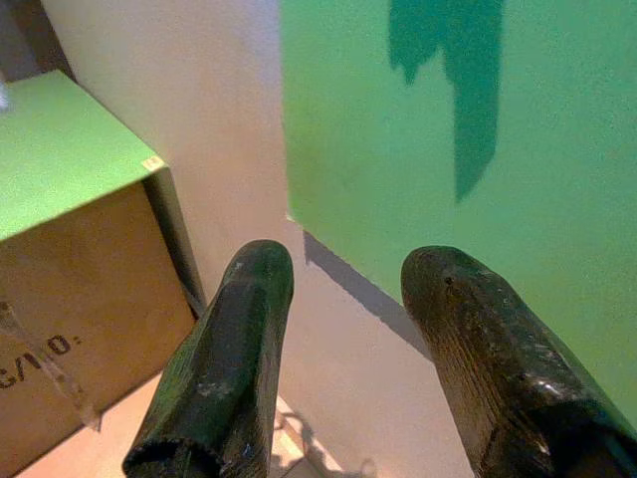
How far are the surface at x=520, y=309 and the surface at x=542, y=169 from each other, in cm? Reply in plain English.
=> Around 10.0 centimetres.
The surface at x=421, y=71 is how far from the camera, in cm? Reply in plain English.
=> Close to 17.1 centimetres.
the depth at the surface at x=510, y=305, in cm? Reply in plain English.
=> Approximately 6.9 centimetres.
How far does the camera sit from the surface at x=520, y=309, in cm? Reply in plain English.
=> I'd say 6.8 centimetres.
